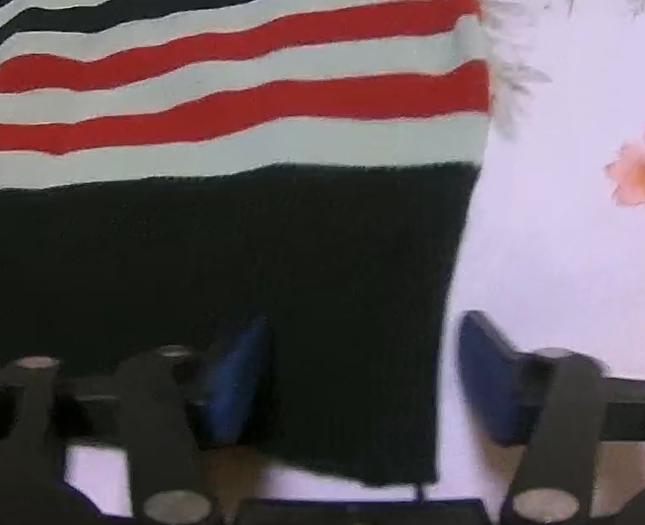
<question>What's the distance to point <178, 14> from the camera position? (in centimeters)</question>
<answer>23.7</answer>
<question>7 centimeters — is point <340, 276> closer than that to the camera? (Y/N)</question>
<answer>N</answer>
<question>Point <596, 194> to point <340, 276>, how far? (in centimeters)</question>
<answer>7.6</answer>
